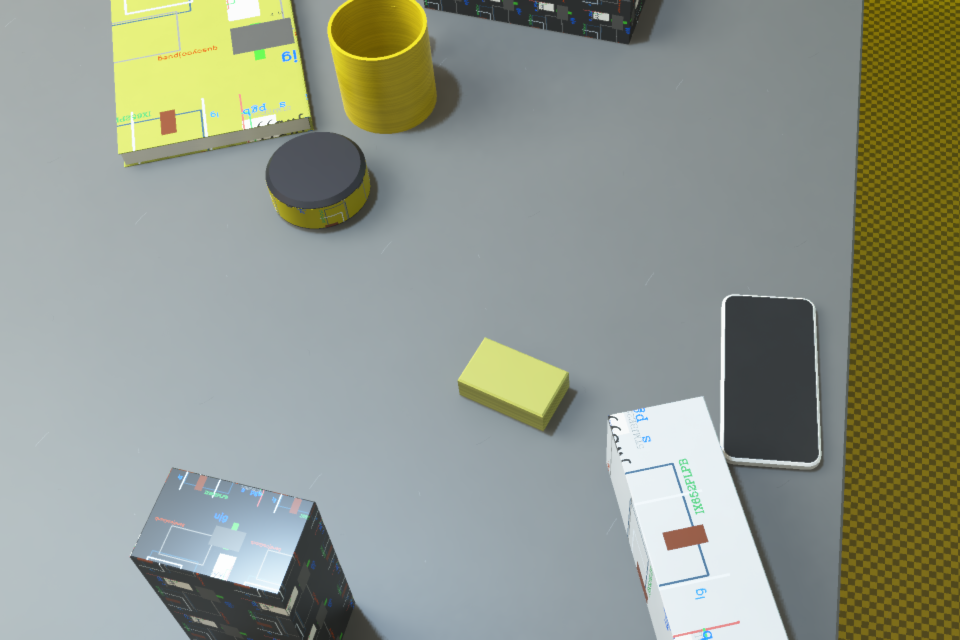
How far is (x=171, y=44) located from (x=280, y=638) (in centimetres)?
62.4

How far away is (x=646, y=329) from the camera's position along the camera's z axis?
3.159ft

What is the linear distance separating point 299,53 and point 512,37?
0.198 m

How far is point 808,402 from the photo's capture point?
0.907m

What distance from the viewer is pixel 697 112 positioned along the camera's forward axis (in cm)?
108.8

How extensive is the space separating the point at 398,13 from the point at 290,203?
0.670 ft

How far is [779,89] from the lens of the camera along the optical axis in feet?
3.599

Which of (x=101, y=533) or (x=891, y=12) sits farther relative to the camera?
(x=891, y=12)

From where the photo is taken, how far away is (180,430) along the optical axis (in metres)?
0.939

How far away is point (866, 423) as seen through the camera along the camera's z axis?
1.680 m

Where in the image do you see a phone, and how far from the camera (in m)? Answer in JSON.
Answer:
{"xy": [769, 382], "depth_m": 0.919}

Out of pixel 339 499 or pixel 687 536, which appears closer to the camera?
pixel 687 536

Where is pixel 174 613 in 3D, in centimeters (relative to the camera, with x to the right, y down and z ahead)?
(-19.2, 18.5, 78.1)

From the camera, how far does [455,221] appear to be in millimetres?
1037

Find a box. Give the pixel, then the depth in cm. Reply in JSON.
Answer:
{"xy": [242, 562], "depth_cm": 70.4}

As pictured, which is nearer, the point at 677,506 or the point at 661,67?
the point at 677,506

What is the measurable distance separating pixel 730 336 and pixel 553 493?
0.186 m

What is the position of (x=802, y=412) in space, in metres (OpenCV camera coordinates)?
(0.235, 0.067, 0.903)

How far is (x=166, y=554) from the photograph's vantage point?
2.328 ft
